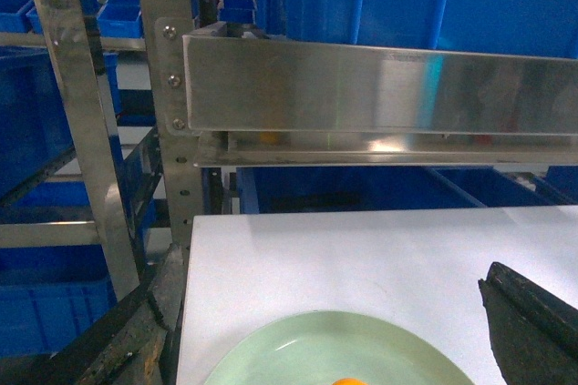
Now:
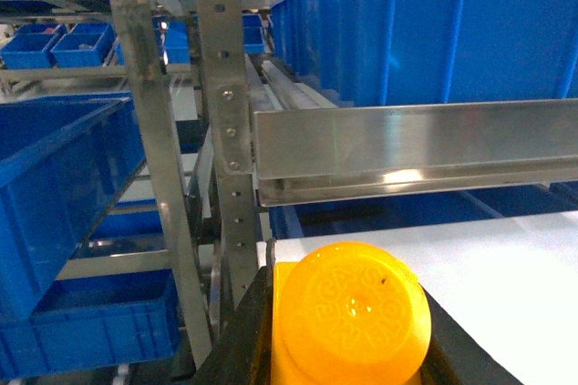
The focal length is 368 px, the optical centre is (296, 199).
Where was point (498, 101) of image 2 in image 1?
[498, 53]
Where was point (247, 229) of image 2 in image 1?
[194, 205]
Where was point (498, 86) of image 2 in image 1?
[500, 33]
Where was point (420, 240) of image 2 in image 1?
[393, 226]
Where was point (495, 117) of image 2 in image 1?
[493, 74]
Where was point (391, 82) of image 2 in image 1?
[366, 13]
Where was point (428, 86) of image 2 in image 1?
[413, 25]
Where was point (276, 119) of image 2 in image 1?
[212, 48]
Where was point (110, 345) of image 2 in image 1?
[41, 330]
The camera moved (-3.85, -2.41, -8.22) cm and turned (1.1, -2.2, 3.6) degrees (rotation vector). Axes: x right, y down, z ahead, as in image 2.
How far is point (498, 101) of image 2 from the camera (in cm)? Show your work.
Match in image 1: (498, 53)
Lens distortion: small
With the camera's turn undone = (498, 53) rotated by (-1.1, 2.2, -3.6) degrees = (506, 45)
Parallax in y = 45 - 101 = -56 px
Pixels from centre = 45 - 199 = -154 px
Depth = (focal length · move down - pixels from centre · move ahead) / parallax = (368 · (-2.41) - (-154) · (-8.22)) / (-56) = (-886.88 - 1265.88) / (-56) = -2152.76 / (-56) = 38.4 cm
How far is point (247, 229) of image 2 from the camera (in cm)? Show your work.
Match in image 1: (194, 205)
Lens distortion: small
With the camera's turn undone = (194, 205) rotated by (-1.1, 2.2, -3.6) degrees = (210, 218)
Parallax in x = 210 - 247 = -37 px
Pixels from centre = 210 - 296 = -86 px
Depth = (focal length · move right - pixels from centre · move ahead) / parallax = (368 · (-3.85) - (-86) · (-8.22)) / (-37) = (-1416.8 - 706.92) / (-37) = -2123.72 / (-37) = 57.4 cm
